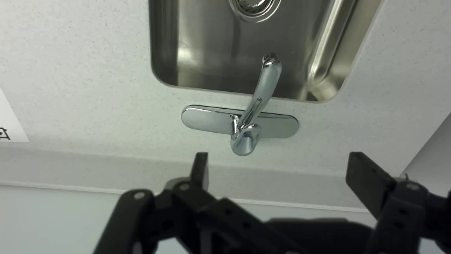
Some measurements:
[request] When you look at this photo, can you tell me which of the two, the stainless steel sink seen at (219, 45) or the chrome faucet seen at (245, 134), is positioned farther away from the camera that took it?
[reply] the stainless steel sink
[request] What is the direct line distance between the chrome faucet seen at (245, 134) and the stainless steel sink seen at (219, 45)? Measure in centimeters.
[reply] approx. 26.0 centimeters
